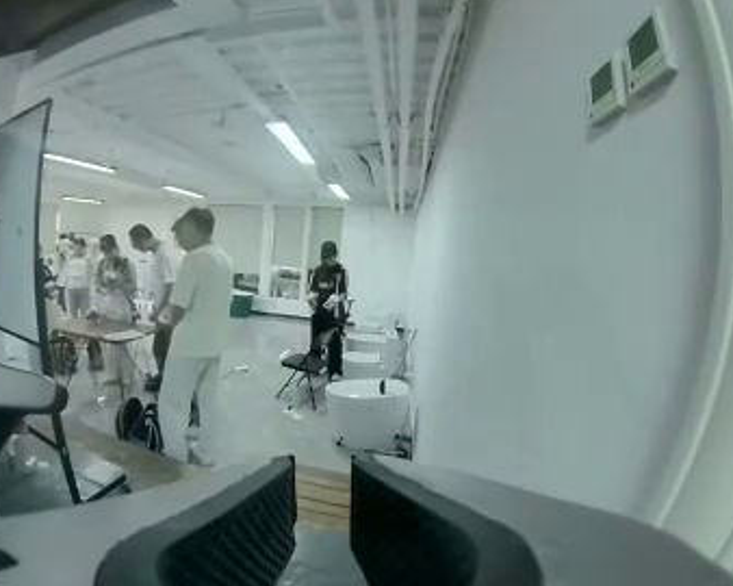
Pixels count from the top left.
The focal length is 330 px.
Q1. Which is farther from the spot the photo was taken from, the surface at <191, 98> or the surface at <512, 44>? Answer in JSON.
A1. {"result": "surface at <191, 98>"}

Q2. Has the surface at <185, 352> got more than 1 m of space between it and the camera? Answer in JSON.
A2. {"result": true}

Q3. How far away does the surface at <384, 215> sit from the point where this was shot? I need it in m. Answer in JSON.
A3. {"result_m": 4.39}

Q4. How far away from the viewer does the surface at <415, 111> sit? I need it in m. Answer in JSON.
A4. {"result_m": 2.20}

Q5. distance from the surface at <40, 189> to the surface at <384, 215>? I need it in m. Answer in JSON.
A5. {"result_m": 3.93}

